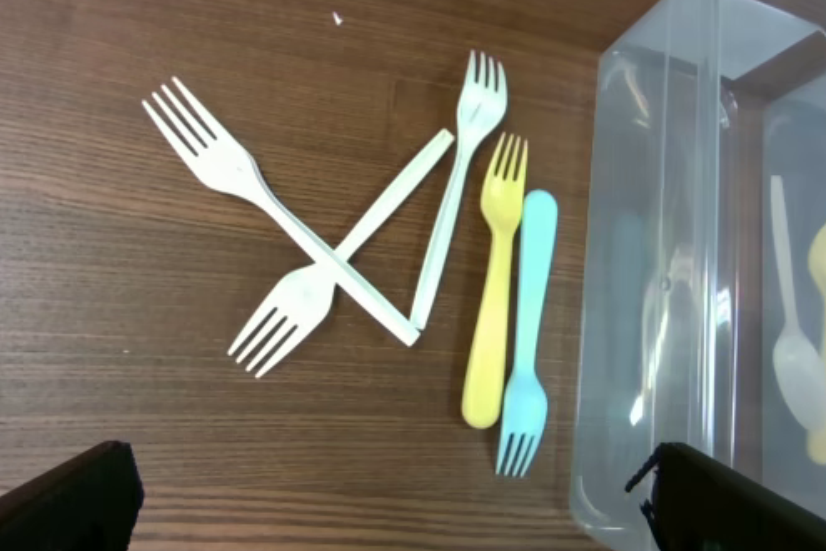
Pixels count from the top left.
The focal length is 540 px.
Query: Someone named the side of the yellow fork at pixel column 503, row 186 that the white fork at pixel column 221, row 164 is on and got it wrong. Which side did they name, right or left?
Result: Right.
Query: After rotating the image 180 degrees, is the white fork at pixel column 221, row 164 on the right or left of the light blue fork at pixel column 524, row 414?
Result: Right.
